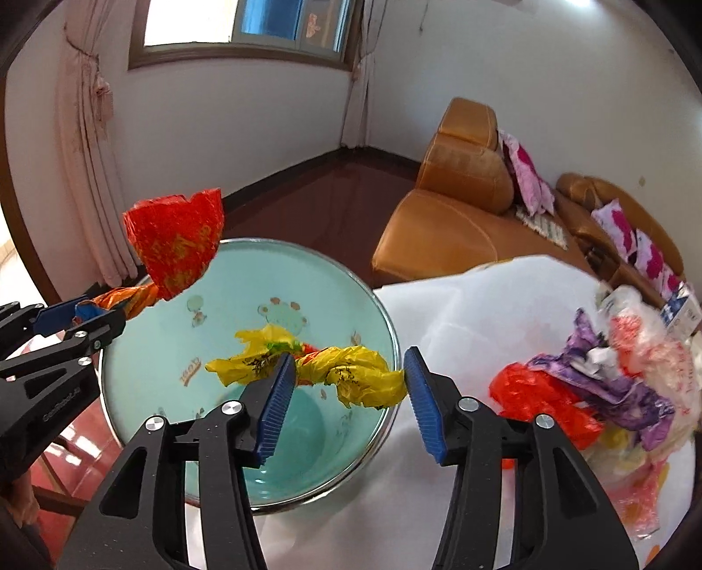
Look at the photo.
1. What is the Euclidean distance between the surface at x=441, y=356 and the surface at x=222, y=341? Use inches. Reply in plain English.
I get 9.6 inches.
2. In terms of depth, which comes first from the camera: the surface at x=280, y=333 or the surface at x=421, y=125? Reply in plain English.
Closer: the surface at x=280, y=333
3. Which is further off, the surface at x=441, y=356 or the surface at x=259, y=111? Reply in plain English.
That's the surface at x=259, y=111.
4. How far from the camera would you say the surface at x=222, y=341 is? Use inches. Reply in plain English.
That's 11.5 inches.
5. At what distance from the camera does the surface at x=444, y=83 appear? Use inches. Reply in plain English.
I'd estimate 68.4 inches.
